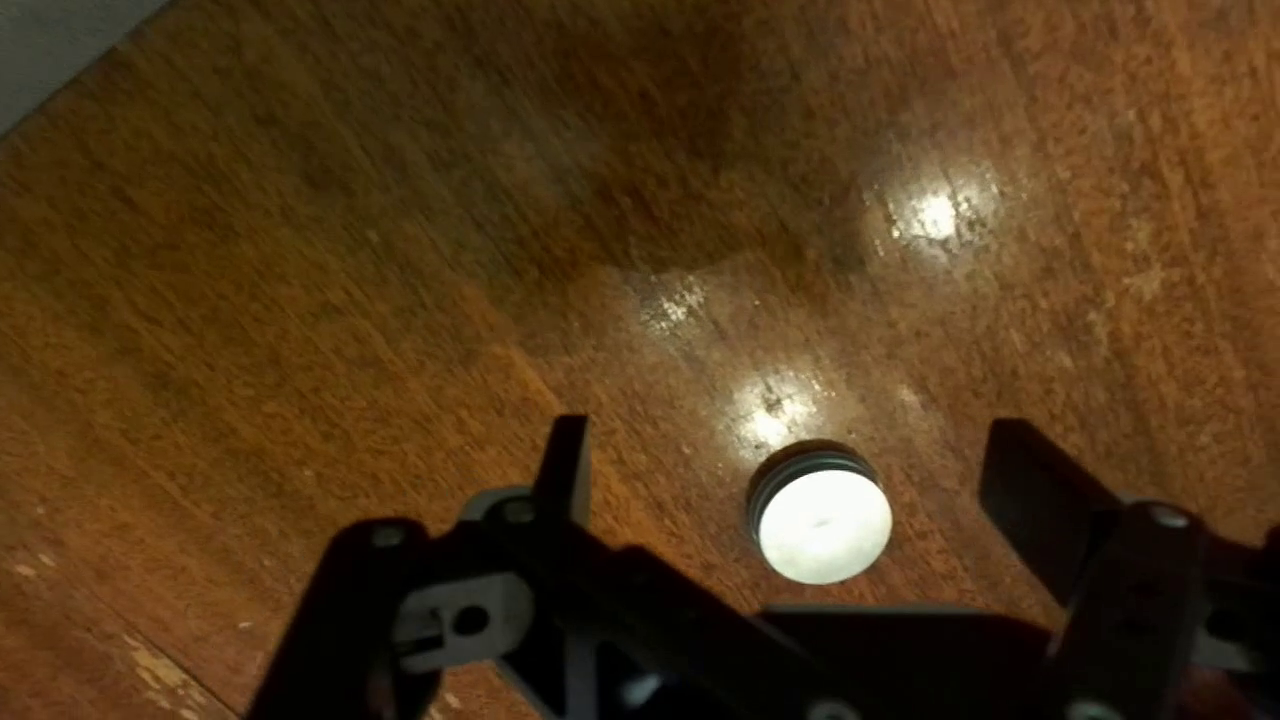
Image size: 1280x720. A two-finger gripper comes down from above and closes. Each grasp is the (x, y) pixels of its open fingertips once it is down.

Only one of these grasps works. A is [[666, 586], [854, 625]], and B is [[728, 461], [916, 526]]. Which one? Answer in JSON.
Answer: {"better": "B", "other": "misses"}

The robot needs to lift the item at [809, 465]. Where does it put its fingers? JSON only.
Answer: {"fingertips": [[721, 553], [913, 466]]}

